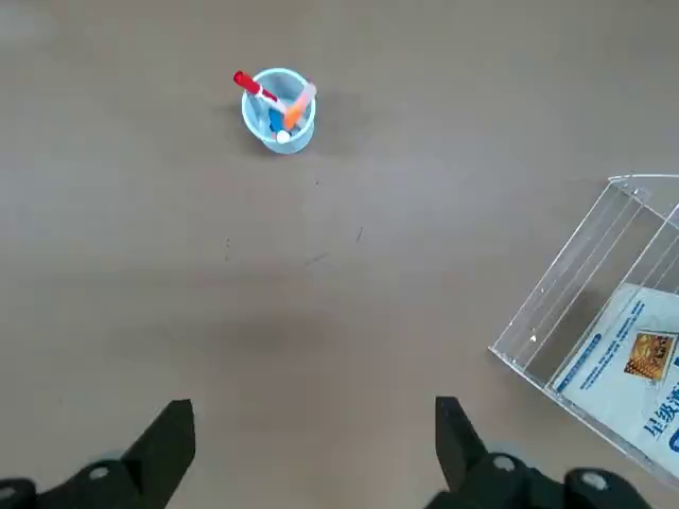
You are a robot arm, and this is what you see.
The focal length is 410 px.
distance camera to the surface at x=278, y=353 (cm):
62.4
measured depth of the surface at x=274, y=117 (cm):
53.7
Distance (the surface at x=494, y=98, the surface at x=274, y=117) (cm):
32.2
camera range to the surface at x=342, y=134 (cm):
59.9
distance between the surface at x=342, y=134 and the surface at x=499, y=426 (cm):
50.8
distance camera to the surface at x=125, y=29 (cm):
58.6
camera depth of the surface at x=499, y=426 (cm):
63.6
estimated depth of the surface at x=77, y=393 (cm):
62.6
